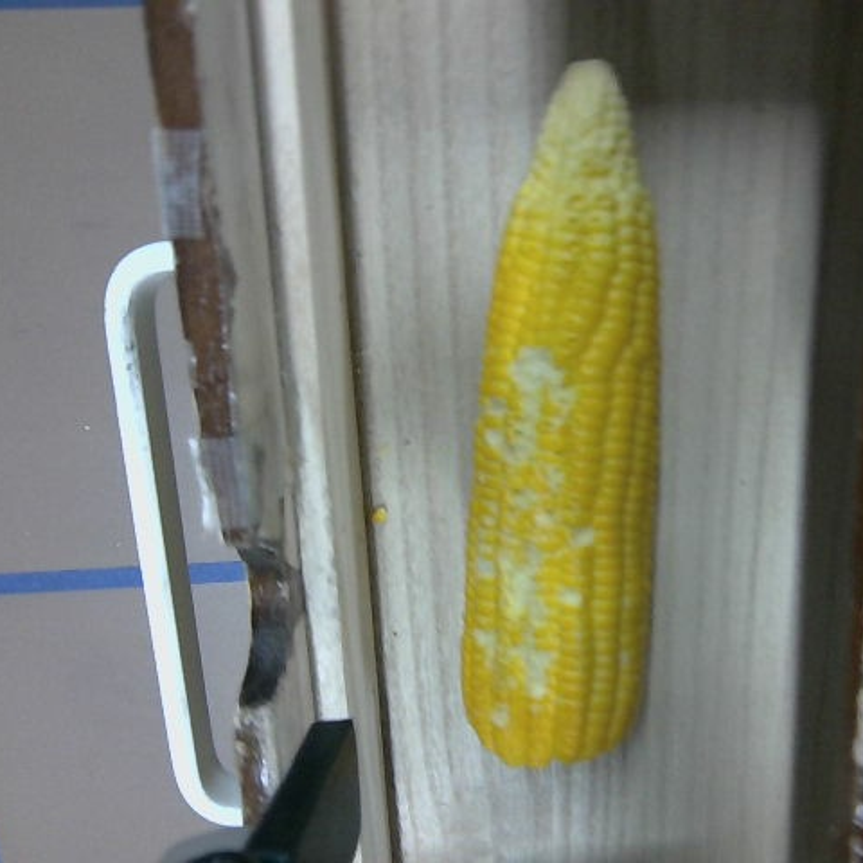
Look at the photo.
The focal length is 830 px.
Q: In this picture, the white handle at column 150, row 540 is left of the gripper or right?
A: left
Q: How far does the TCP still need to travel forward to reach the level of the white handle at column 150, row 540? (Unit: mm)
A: 73
